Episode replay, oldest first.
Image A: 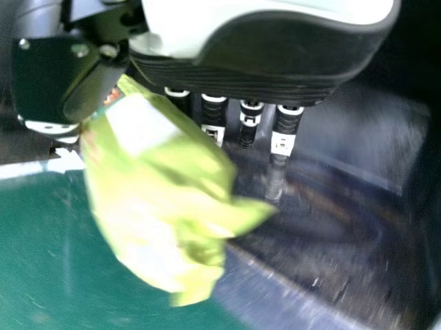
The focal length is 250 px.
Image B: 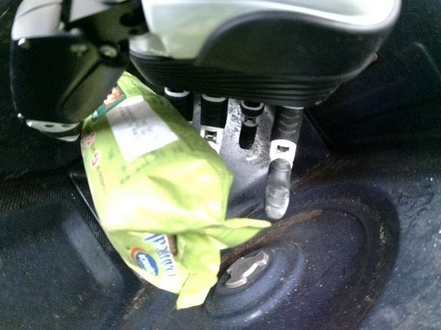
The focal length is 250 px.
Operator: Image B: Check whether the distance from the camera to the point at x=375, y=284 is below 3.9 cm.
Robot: No
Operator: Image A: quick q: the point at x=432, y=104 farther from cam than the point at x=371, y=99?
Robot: No
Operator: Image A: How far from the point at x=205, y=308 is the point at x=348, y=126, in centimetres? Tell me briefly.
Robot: It comes to 35.7 cm.
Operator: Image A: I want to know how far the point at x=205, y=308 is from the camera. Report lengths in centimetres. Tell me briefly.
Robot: Maybe 12.7 cm.
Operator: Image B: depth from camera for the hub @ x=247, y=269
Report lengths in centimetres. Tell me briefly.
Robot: 17.9 cm.
